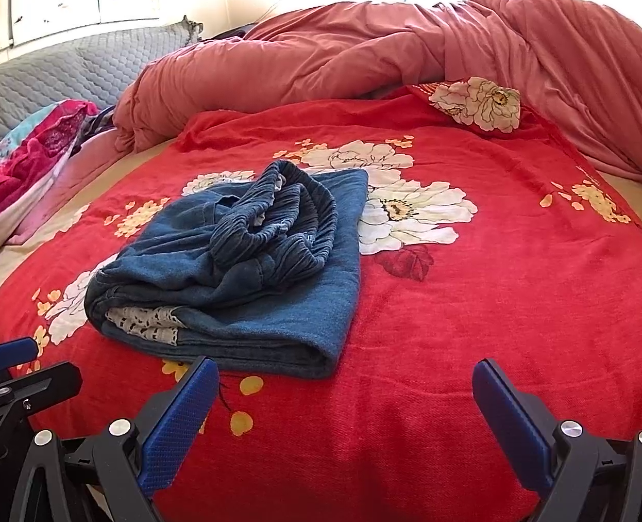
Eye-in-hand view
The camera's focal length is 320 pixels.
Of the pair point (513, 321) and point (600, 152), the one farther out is point (600, 152).
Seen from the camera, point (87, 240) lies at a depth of 352 millimeters.
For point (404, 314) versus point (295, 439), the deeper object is point (404, 314).
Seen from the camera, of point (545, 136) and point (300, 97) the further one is point (300, 97).
